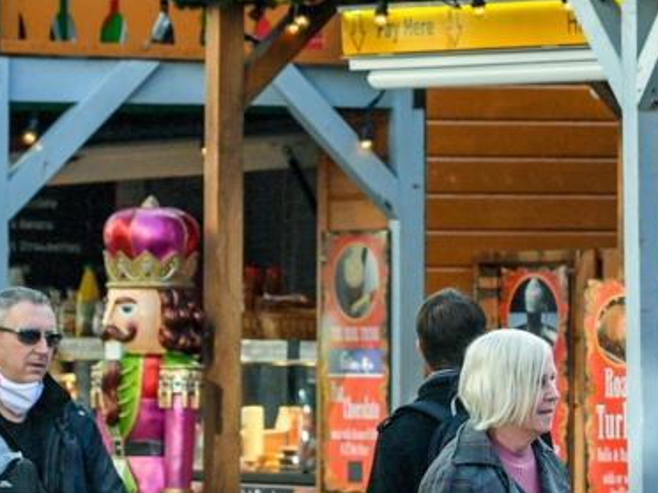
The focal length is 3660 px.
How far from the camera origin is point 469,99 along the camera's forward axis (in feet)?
65.5

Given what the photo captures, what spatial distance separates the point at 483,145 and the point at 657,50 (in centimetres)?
557

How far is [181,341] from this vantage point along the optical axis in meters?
16.6

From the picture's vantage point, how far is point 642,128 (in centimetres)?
1442

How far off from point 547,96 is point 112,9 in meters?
2.76

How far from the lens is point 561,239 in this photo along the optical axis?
19.9m

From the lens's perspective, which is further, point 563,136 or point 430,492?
point 563,136

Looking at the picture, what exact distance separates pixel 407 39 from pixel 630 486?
452 centimetres

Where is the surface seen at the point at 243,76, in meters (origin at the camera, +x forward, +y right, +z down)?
(16.91, -0.40, -0.78)

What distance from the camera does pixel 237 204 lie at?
16.7 meters

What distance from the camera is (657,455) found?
1430cm

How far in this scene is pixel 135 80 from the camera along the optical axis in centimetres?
1858

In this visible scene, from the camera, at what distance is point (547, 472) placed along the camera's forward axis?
28.7 feet

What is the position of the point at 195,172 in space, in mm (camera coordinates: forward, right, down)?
(21303, -774, -432)

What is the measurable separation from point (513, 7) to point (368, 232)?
2790 mm

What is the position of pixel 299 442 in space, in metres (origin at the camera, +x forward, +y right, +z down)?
(20.30, -0.16, 1.09)

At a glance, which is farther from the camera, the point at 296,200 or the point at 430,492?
the point at 296,200

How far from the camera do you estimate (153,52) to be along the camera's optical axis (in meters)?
18.7

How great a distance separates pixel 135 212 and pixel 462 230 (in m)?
3.35

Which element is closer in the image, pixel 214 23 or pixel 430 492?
pixel 430 492

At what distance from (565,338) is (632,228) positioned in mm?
4847

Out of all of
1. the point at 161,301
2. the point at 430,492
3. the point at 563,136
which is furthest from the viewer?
the point at 563,136

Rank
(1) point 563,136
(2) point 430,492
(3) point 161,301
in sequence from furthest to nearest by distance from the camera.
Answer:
(1) point 563,136
(3) point 161,301
(2) point 430,492
